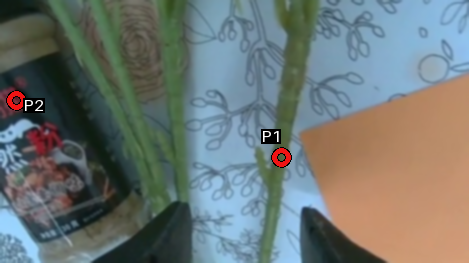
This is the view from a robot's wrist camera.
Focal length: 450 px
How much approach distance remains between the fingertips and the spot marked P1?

19 millimeters.

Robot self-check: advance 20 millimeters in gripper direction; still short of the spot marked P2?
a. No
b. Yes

a

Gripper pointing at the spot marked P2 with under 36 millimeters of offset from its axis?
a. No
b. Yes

a

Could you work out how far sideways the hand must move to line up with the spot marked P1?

Right by 13 millimeters.

